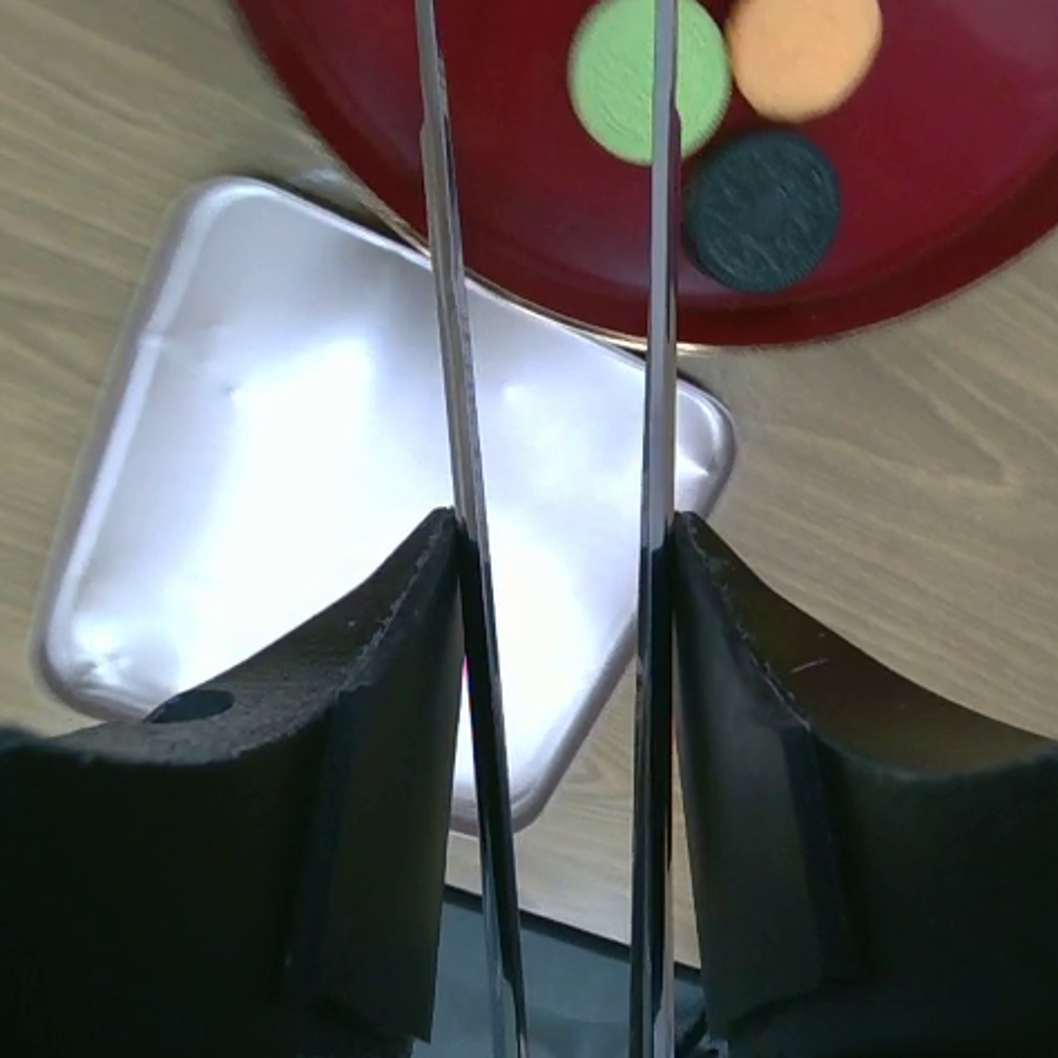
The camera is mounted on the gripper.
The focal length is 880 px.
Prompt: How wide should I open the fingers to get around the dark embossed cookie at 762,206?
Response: 0.044m

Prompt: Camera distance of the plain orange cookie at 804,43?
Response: 0.230m

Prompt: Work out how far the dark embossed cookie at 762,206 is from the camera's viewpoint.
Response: 0.245m

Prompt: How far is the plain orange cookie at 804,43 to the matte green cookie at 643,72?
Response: 0.043m

